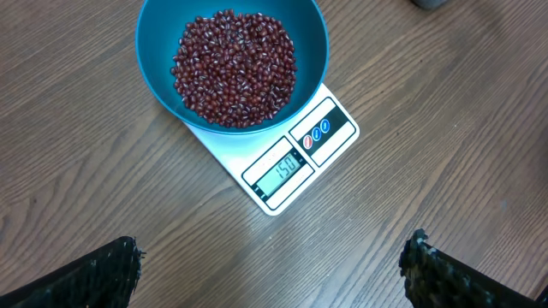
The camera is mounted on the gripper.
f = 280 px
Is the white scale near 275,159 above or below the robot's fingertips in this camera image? above
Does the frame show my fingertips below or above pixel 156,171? below
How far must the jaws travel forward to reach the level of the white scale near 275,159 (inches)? ~8.2 inches
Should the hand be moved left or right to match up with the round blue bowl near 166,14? left
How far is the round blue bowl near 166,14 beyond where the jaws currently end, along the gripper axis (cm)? ~22.2 centimetres
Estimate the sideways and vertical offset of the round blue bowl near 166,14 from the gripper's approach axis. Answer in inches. left 4.1 inches, up 3.0 inches
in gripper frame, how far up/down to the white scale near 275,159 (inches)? down 2.8 inches
